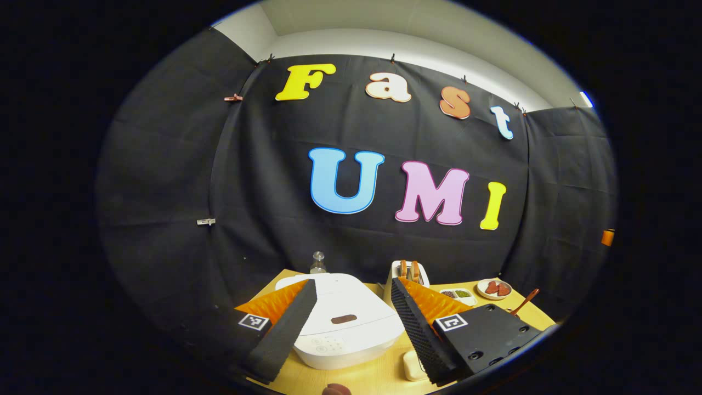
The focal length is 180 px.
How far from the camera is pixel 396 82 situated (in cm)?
71.7

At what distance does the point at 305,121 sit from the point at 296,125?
0.05 meters

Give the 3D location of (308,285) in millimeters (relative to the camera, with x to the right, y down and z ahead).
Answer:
(-37, 83, 133)

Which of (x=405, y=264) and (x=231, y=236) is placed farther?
(x=231, y=236)

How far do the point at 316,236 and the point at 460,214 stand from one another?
0.71 m

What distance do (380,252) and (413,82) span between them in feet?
3.39

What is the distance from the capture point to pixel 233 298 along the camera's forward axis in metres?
0.74

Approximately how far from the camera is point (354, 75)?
710 mm

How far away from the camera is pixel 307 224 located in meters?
0.76

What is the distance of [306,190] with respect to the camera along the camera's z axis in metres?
0.75

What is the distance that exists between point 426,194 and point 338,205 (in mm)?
406

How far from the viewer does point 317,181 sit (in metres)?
0.75

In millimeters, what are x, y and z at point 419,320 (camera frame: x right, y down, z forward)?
(39, 77, 72)

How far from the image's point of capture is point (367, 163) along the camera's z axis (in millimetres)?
747

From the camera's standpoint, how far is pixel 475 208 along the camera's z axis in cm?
75.6

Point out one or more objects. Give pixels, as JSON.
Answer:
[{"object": "pale wooden table", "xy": [378, 376]}]

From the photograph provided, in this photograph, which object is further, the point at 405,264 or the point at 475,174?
the point at 475,174
